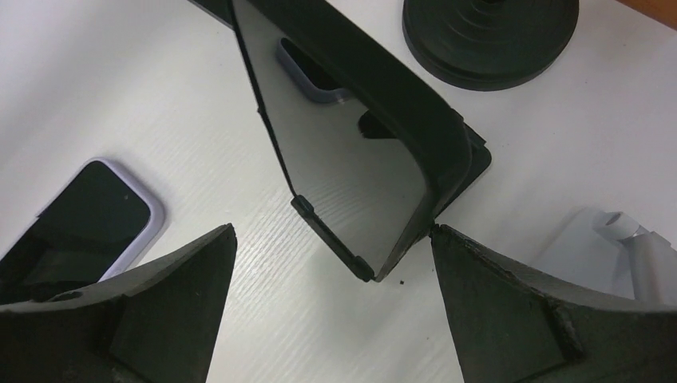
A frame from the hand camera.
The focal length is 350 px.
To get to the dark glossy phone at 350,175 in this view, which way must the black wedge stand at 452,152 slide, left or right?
left

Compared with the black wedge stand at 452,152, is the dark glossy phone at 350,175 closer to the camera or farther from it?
farther

